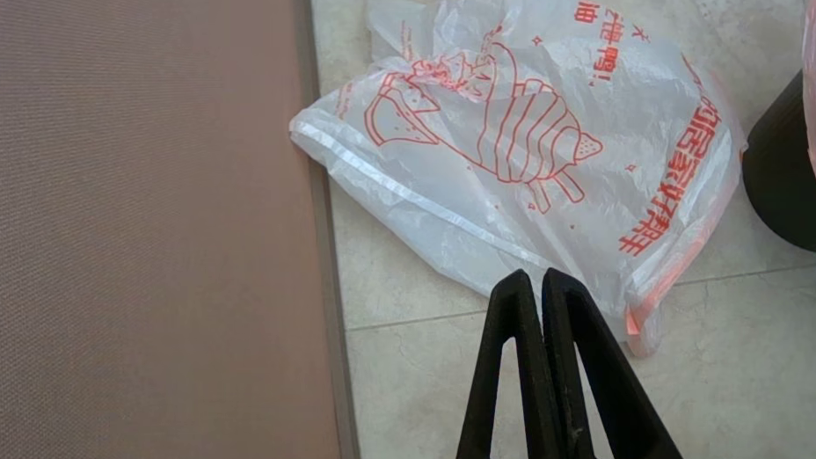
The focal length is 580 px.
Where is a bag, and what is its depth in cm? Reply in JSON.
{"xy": [530, 138], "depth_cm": 61.5}
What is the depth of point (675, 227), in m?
0.552
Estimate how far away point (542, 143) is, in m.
0.614
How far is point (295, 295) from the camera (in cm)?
53.6
